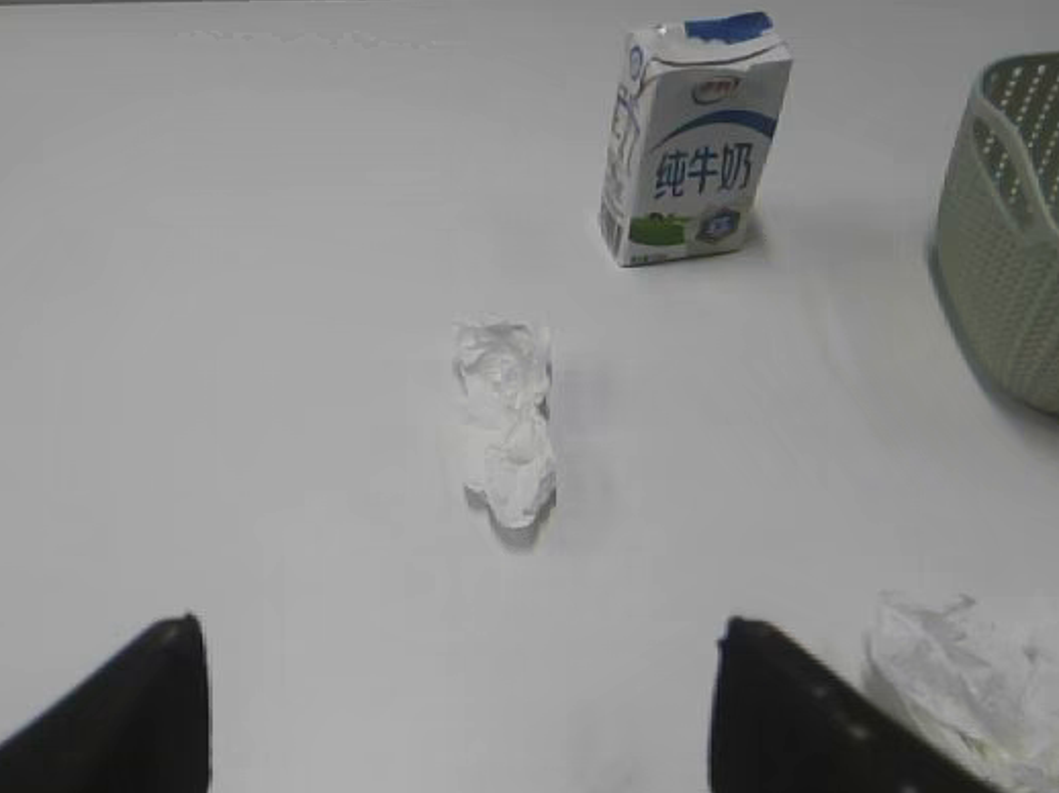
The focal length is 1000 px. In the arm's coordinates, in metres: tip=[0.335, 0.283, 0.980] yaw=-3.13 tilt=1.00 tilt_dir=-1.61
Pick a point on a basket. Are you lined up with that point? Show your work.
Basket: pixel (1015, 203)
Spot straight below the gripper: below the image
Offset right in the image: about 0.241 m
Offset up in the image: about 0.276 m
Image right, in the arm's axes = (cos(yaw), sin(yaw)) = (cos(-3.13), sin(-3.13)) = (-1.000, -0.012)
Image up, in the arm's axes = (-sin(yaw), cos(yaw)) = (0.012, -1.000)
Move = offset right * image right + offset up * image up = 0.241 * (-1.000, -0.012) + 0.276 * (0.012, -1.000) = (-0.238, -0.279) m
Goal = tip + move = (0.335, 0.283) + (-0.238, -0.279) = (0.097, 0.004) m
Distance to move = sqrt((-0.238)^2 + (-0.279)^2) = 0.367 m
Lined up (within 0.02 m)? 0.367 >= 0.02, so no
